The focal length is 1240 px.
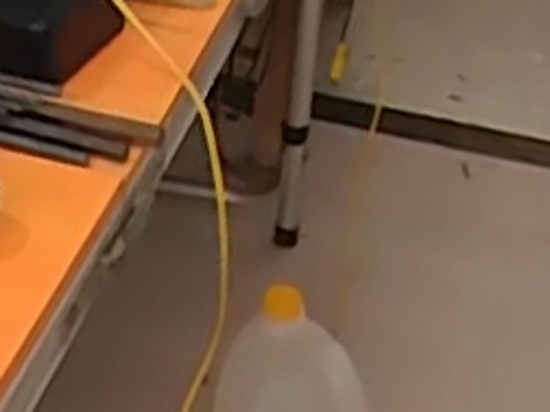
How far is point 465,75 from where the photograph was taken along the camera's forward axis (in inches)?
60.01

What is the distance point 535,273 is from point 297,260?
24.3cm

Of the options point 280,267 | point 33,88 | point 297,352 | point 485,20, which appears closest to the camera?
point 33,88

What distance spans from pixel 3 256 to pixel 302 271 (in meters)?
0.790

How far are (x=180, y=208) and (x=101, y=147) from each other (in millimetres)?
718

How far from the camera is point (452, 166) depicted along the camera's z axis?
141.9 centimetres

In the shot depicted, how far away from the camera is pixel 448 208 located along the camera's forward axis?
1.377 meters

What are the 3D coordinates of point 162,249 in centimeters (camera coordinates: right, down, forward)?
(-11.1, 4.4, 123.1)

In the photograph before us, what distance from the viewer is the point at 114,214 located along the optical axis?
0.548 metres

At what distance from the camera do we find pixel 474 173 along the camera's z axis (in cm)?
141.3

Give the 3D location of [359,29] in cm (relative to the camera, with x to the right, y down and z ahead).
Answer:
(9.8, -20.9, 148.0)

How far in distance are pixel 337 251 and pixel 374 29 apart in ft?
1.086

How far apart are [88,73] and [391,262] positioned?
0.764 meters

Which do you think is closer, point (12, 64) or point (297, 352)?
point (12, 64)

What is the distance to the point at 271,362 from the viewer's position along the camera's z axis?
0.899m

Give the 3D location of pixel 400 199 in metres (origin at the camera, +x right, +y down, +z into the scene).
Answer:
(0.136, -0.008, 1.387)

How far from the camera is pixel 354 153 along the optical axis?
1444mm

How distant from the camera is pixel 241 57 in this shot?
4.370 ft

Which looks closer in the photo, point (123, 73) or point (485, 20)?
point (123, 73)

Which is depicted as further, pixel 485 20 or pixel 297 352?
pixel 485 20

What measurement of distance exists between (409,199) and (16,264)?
920mm

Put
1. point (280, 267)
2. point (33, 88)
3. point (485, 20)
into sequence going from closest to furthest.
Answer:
1. point (33, 88)
2. point (280, 267)
3. point (485, 20)

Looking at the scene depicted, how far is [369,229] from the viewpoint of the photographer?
134.5 centimetres
